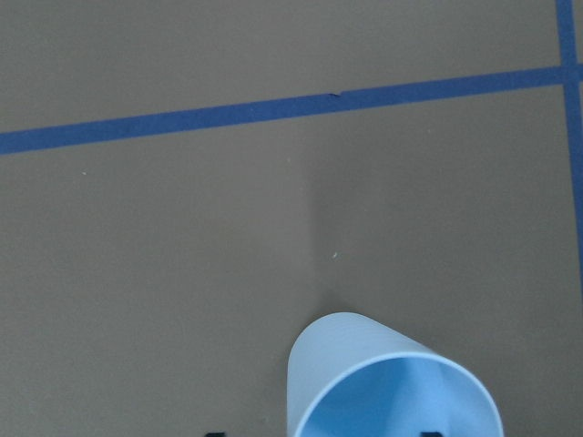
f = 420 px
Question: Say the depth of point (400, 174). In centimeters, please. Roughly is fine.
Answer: 23 centimeters

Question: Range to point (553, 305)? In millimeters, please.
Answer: 245 millimeters

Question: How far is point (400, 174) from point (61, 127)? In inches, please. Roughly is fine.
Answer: 7 inches

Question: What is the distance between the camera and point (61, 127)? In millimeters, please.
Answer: 202 millimeters

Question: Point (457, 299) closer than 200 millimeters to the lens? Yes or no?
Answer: no

